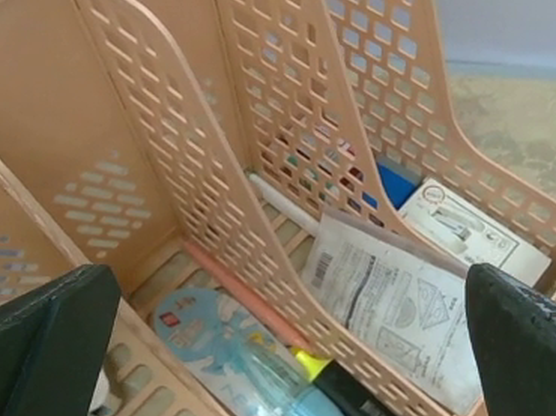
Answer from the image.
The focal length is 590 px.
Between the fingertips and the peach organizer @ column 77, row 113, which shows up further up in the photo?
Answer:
the peach organizer @ column 77, row 113
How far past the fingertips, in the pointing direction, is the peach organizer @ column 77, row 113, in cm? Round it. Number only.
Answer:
16
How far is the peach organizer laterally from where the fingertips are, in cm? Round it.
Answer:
left: 12
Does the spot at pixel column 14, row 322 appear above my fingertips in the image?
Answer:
no
